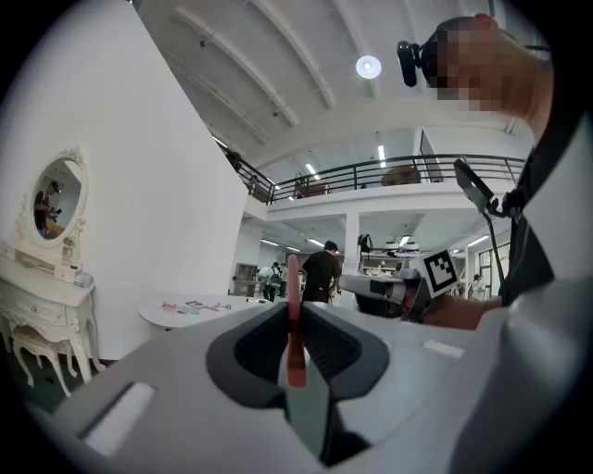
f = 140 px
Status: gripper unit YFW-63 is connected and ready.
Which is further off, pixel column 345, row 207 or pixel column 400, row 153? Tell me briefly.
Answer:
It would be pixel column 400, row 153.
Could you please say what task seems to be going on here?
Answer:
Holding a thin reddish object with a gripper
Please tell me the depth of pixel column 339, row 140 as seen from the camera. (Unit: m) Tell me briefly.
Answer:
Approximately 3.70 metres.
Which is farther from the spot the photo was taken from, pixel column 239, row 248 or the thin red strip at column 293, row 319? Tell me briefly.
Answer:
Pixel column 239, row 248 is the farther one.
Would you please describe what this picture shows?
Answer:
A wide-angle view from a gripper shows a large white indoor space with an upper balcony, a dressing table with a mirror, a round table with small items on it, and people, one of them close by wearing a head-mounted device.
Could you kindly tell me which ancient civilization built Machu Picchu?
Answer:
The Inca
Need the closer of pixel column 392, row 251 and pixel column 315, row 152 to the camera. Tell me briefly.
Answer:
Pixel column 392, row 251 is nearer.
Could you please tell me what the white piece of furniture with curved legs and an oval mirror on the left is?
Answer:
It is an ornate white dressing table.
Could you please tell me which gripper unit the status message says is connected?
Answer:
The connected gripper unit is YFW-63.
